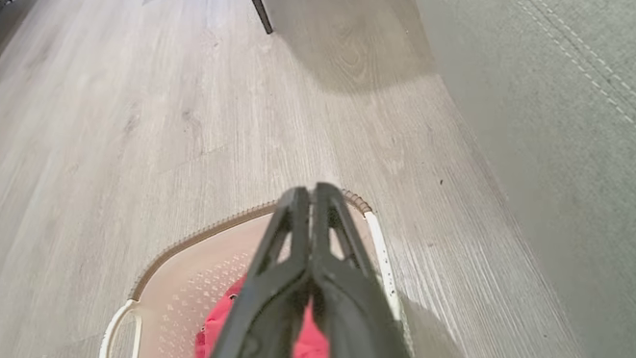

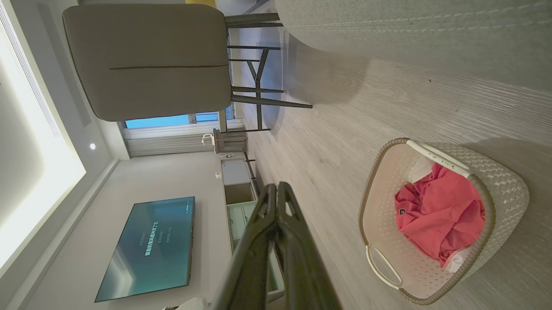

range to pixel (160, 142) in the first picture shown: 979 mm.
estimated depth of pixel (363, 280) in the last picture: 795 mm.
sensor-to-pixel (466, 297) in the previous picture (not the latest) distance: 531 mm.
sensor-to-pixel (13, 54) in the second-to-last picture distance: 1830 mm.
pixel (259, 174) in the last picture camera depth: 2744 mm.
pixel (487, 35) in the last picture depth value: 121 mm.
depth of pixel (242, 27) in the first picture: 1140 mm.
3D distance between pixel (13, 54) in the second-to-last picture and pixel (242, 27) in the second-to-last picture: 1267 mm.
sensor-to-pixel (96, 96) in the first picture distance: 1258 mm.
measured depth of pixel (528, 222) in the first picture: 383 mm.
